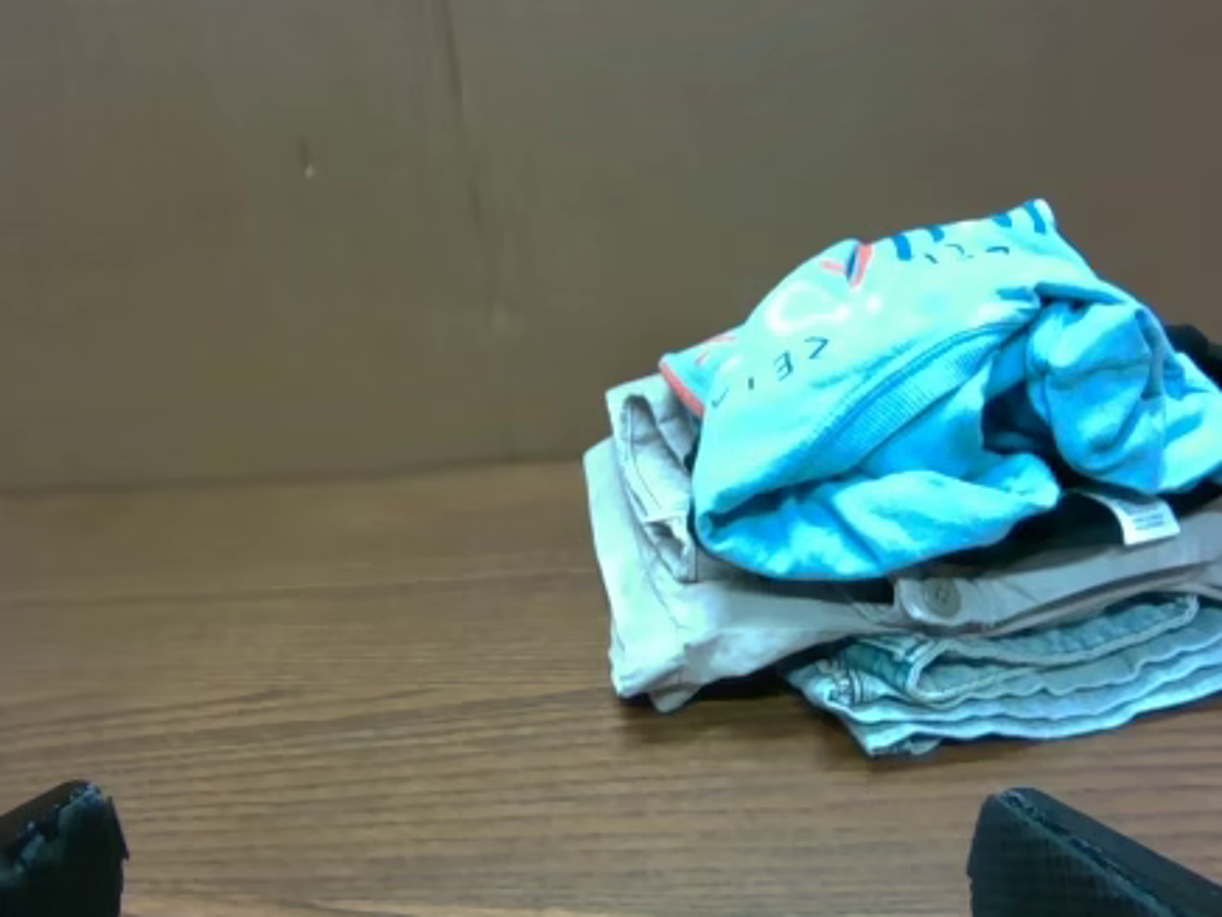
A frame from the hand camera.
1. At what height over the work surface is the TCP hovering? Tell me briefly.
The tool tip's height over the work surface is 18.3 cm.
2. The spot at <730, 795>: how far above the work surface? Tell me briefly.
Relative to the work surface, the height of the spot at <730, 795> is 0.0 cm.
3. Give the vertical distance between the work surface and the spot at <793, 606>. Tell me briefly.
The spot at <793, 606> is 5.1 cm above the work surface.
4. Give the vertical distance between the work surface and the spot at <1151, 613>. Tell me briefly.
The spot at <1151, 613> is 3.5 cm above the work surface.
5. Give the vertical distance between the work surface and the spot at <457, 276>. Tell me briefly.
Measured up from the work surface, the spot at <457, 276> is at 13.7 cm.
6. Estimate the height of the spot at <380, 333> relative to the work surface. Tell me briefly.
The spot at <380, 333> is 10.5 cm above the work surface.
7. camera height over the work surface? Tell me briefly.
The lens's height over the work surface is 25.6 cm.
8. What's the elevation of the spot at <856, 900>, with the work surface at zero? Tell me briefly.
Measured up from the work surface, the spot at <856, 900> is at 0.0 cm.
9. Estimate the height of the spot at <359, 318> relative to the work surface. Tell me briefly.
The spot at <359, 318> is 11.6 cm above the work surface.
